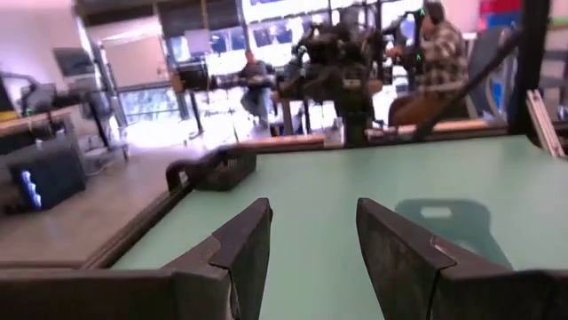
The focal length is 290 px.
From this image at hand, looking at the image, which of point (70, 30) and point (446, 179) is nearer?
point (446, 179)

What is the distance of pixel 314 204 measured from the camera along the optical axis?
0.533 metres

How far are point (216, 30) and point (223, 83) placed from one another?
658 millimetres

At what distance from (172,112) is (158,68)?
0.622 meters

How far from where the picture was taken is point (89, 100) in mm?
3669

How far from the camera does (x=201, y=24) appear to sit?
12.004 ft

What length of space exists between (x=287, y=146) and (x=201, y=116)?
3254 mm

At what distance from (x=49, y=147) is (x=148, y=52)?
1712 mm

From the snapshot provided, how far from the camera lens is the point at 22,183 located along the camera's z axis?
2.742 meters

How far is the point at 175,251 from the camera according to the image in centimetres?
44.8

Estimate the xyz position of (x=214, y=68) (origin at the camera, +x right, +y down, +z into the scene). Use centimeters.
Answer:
(-92.2, -119.2, 365.9)

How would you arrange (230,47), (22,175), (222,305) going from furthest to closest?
(230,47) > (22,175) > (222,305)

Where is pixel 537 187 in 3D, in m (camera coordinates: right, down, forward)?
(0.415, 0.041, 0.470)

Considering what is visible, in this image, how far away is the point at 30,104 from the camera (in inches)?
117.05

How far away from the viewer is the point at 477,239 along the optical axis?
1.128 feet

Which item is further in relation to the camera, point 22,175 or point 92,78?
point 92,78

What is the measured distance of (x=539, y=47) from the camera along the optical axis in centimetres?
58.0

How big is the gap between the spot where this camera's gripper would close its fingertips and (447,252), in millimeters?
52

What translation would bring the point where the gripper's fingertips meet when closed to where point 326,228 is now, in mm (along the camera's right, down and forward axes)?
(52, 85, 342)

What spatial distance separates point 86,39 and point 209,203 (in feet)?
14.920

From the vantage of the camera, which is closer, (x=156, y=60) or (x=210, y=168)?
(x=210, y=168)

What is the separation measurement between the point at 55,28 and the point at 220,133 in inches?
98.34

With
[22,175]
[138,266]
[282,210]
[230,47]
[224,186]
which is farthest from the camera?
[230,47]

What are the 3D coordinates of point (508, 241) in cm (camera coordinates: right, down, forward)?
(28.4, 10.1, 36.4)

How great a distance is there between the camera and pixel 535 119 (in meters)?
0.586

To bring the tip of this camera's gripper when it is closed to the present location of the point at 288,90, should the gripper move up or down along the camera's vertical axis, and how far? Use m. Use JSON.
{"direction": "up", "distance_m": 0.167}

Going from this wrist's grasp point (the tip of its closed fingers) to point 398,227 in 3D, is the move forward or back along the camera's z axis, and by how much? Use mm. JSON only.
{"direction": "back", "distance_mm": 30}
